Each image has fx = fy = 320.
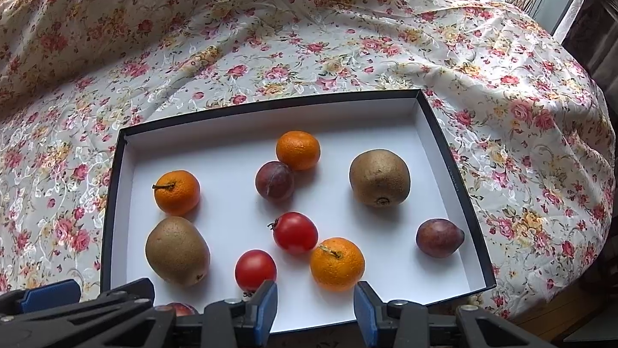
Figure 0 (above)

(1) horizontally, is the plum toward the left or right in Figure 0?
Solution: right
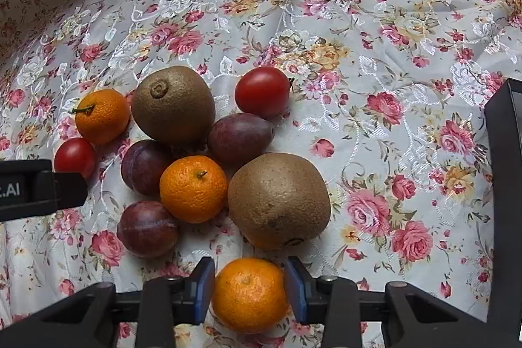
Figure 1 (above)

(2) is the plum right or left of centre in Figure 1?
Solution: left
